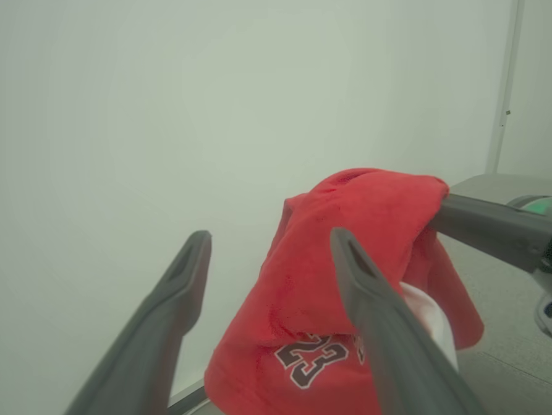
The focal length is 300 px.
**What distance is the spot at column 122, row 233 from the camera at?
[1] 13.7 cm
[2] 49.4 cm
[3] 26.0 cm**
[2]

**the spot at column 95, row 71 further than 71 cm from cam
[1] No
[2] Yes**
[1]

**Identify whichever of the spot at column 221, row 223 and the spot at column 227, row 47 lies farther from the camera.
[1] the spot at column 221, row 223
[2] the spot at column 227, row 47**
[1]

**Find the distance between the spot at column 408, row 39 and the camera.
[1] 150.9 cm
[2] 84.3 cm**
[2]

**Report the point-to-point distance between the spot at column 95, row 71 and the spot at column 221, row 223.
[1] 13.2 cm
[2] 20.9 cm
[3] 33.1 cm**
[3]

